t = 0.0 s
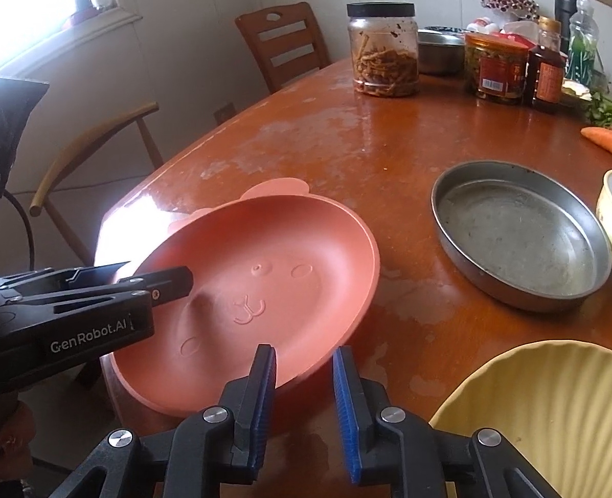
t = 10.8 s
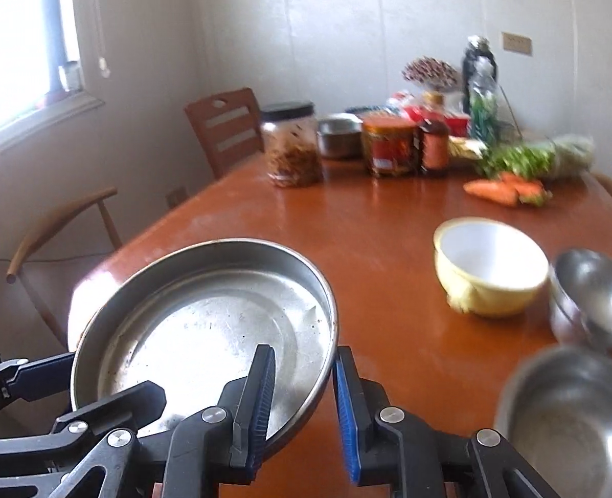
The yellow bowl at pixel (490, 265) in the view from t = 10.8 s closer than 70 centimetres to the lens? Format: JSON {"answer": true}
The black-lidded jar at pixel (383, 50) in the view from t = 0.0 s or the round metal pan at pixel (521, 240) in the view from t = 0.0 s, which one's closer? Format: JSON {"answer": "round metal pan"}
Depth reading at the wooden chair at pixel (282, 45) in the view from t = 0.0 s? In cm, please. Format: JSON {"answer_cm": 100.7}
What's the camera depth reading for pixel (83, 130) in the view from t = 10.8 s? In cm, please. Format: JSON {"answer_cm": 85.4}
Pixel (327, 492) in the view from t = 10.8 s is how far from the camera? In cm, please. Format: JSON {"answer_cm": 14.6}
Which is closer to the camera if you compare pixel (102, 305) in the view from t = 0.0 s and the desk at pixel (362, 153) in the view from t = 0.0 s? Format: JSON {"answer": "pixel (102, 305) in the view from t = 0.0 s"}
